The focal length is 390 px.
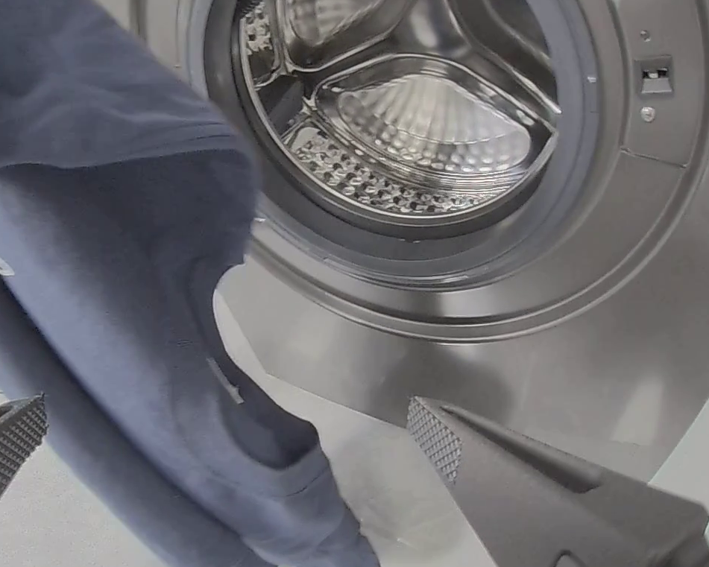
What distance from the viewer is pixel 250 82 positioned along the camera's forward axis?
1.224 ft

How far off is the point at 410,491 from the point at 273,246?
1.240 feet

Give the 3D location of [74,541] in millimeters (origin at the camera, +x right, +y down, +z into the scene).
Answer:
(-422, 474, 496)

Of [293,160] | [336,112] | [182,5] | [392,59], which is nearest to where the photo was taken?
[182,5]

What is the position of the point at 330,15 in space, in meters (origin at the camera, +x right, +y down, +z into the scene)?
(-0.012, -0.392, 0.496)

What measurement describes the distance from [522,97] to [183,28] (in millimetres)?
434

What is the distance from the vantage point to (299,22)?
0.522 m

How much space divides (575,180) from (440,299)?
16.1 cm

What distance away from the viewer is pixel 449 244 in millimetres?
360

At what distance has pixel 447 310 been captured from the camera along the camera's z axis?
0.375 m

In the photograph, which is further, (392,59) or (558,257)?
(392,59)

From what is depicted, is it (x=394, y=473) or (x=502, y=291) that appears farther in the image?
(x=394, y=473)

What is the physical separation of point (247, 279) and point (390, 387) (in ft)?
0.757

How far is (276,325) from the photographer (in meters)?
0.549

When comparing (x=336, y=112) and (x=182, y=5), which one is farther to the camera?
(x=336, y=112)

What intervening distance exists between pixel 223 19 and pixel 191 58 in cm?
4.6

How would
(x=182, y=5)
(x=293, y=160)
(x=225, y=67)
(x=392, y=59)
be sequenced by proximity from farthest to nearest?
(x=392, y=59)
(x=293, y=160)
(x=225, y=67)
(x=182, y=5)

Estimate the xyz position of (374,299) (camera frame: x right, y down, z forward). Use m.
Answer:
(0.021, 0.017, 0.413)

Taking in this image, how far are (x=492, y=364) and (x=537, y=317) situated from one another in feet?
0.267

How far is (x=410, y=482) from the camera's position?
535 millimetres

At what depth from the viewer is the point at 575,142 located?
8.94 inches

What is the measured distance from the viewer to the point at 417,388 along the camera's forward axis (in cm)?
48.5

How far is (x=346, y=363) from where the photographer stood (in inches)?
20.56
